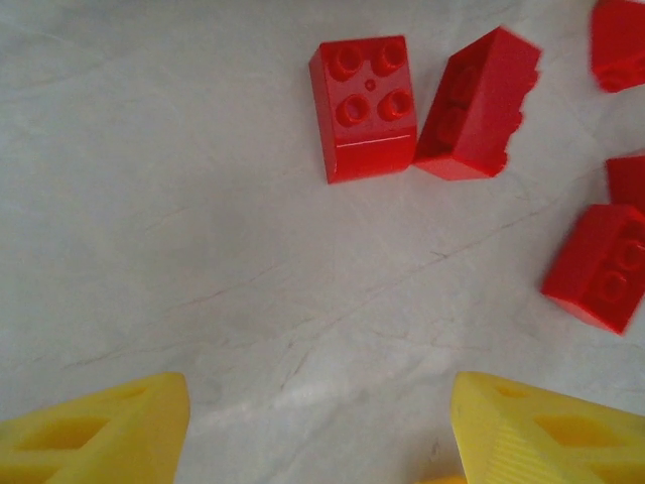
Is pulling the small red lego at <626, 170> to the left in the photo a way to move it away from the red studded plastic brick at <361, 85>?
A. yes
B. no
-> B
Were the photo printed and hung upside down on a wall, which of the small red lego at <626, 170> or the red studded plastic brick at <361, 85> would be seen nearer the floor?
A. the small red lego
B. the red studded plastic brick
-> B
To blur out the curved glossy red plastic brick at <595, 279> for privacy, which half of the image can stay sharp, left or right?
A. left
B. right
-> A
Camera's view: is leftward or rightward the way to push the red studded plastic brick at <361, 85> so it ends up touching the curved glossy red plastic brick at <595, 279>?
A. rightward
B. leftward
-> A
